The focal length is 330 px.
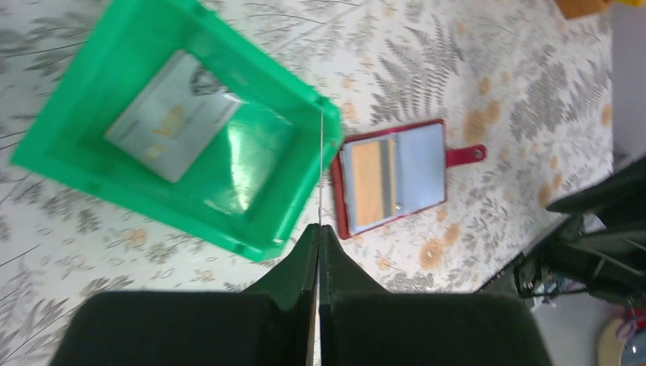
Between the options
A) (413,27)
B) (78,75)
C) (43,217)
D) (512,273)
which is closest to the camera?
(78,75)

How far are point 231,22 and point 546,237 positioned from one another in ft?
1.909

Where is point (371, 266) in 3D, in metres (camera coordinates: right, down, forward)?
(0.054, 0.092, 0.377)

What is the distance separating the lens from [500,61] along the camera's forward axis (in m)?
0.427

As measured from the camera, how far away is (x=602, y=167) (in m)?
0.619

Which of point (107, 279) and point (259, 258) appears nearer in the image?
point (259, 258)

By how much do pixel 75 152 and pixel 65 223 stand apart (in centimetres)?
6.6

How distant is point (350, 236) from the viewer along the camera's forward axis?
1.136ft

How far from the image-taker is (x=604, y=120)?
59.1 centimetres

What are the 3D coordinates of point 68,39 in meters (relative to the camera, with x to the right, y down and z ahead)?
(-0.170, -0.097, 0.215)

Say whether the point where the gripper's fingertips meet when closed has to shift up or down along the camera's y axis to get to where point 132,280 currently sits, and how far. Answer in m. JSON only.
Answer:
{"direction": "down", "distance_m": 0.056}

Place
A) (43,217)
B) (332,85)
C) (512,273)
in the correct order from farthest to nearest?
(512,273) > (332,85) > (43,217)

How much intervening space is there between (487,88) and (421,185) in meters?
0.167

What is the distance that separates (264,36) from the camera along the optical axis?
27.6 cm

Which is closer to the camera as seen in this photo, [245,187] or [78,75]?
[78,75]

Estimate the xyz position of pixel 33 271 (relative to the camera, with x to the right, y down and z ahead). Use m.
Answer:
(-0.204, 0.059, 0.227)

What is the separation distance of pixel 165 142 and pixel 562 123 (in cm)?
58.2

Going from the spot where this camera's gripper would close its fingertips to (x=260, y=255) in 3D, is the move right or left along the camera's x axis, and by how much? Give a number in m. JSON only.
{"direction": "left", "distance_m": 0.041}

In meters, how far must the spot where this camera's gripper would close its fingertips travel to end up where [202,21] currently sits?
0.132

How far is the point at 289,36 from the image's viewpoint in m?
0.286

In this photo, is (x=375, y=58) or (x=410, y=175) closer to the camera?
(x=375, y=58)

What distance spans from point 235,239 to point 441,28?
12.83 inches

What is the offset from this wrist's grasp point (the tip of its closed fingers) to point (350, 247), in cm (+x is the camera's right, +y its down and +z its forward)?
(3.0, 4.8, 20.8)

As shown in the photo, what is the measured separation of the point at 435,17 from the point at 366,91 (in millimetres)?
125

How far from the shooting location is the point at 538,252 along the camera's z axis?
1.759 feet

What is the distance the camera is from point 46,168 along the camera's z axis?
159mm

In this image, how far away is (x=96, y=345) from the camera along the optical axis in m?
0.029
